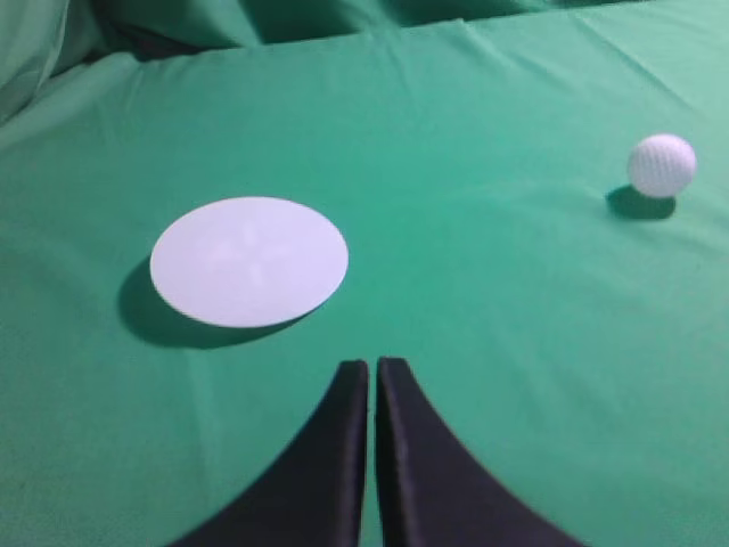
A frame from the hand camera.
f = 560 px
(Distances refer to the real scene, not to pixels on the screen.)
- d(point (548, 467), point (592, 480)): 1.7 cm
- distance from camera to point (592, 480): 23.1 cm
- point (443, 248) z-depth: 35.1 cm
- measured depth of point (48, 434): 26.5 cm
- distance camera to point (548, 467): 23.6 cm
- point (109, 58) depth from viewpoint: 63.5 cm
